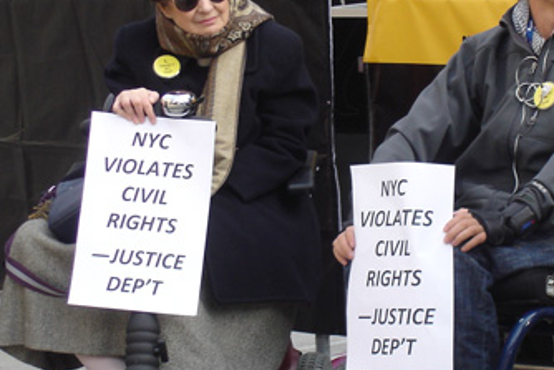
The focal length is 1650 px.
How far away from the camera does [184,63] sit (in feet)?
15.5

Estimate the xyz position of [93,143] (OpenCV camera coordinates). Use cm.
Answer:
(-50, -11, 452)

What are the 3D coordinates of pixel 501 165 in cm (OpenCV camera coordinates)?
(60, -5, 441)

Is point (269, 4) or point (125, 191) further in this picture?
point (269, 4)

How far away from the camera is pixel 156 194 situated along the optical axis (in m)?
4.50

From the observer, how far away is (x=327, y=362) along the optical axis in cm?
502

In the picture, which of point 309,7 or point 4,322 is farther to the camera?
point 309,7

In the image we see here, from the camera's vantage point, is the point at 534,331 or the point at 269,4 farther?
the point at 269,4

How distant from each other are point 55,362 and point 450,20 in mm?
1637

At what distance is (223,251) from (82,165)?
1.96 feet

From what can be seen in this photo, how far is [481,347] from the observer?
4124 mm

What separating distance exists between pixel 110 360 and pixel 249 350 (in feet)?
1.27

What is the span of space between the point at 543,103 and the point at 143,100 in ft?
3.53

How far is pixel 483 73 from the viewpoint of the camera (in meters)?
4.51

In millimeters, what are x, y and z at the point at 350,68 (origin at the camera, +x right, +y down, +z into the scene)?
(280, -440, 6269)

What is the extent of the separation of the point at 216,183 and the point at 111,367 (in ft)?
1.93

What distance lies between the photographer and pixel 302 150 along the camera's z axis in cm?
476

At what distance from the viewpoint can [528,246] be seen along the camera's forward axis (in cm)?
422

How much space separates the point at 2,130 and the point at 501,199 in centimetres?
348

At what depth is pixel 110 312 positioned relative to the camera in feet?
15.1

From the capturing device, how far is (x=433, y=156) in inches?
177
